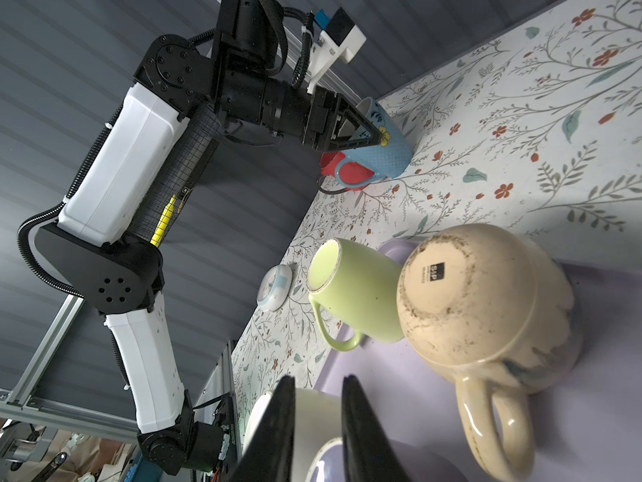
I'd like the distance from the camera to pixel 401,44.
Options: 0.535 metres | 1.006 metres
0.535 metres
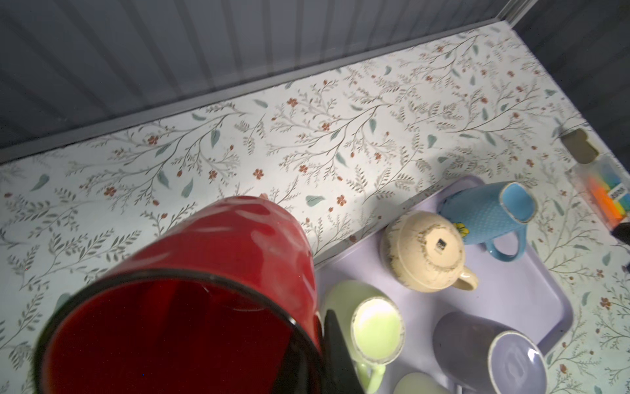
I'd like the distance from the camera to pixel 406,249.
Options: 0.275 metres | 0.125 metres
0.275 metres
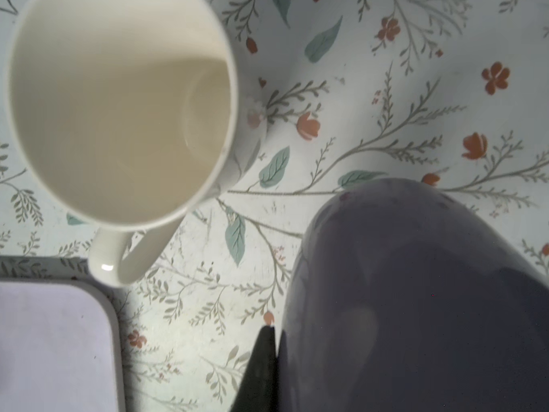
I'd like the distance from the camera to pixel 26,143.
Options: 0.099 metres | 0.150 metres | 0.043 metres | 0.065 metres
0.099 metres
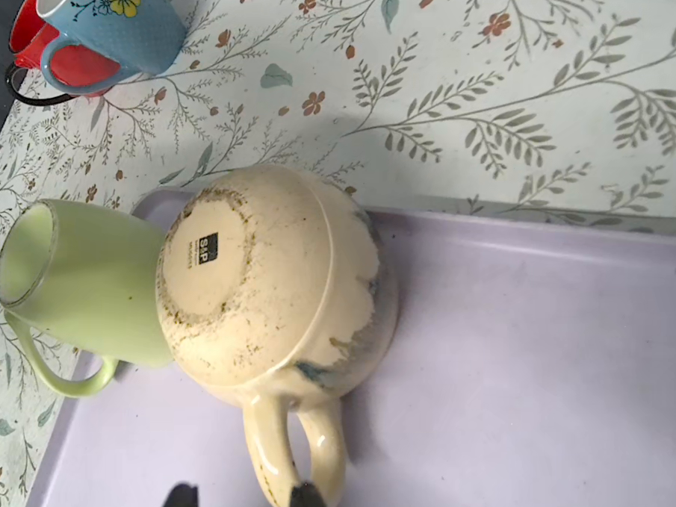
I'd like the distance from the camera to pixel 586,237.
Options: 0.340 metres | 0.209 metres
0.209 metres
